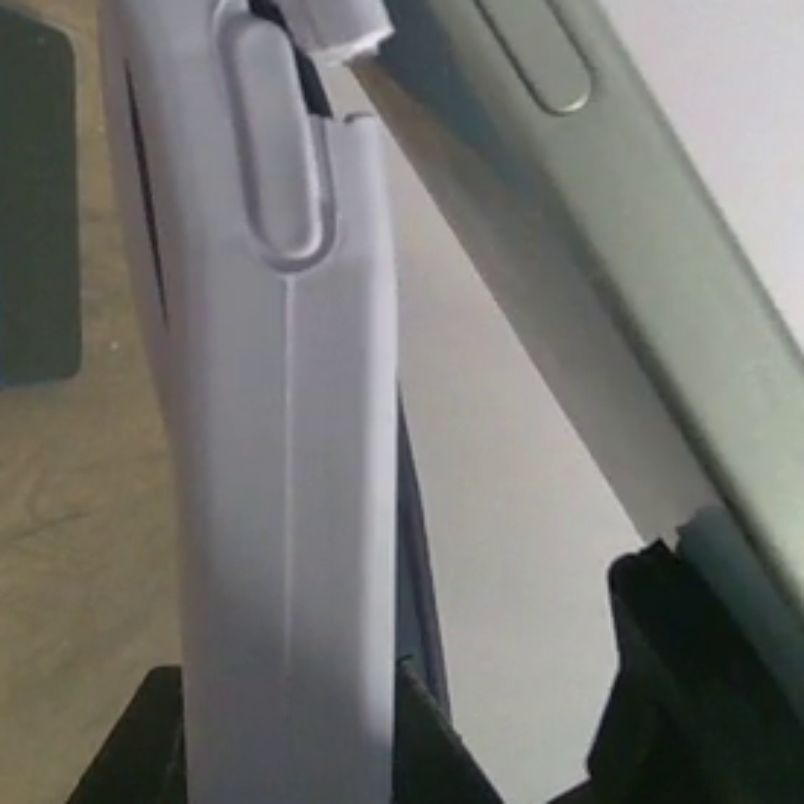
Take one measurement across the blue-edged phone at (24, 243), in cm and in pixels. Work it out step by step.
Real span ≈ 14.7 cm
Edges: (18, 9), (28, 383)
Span in the image = sqrt((28 - 18)^2 + (383 - 9)^2) = 374 px
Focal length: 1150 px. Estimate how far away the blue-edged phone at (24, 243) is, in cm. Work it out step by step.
Depth = focal length * real span / span in the image = 1150 * 14.7 / 374 = 45.2 cm
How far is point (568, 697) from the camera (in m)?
0.823
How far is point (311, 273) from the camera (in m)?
0.060
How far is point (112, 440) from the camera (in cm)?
53.4
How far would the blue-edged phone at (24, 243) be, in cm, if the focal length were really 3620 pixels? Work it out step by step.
Depth = focal length * real span / span in the image = 3620 * 14.7 / 374 = 142.3 cm
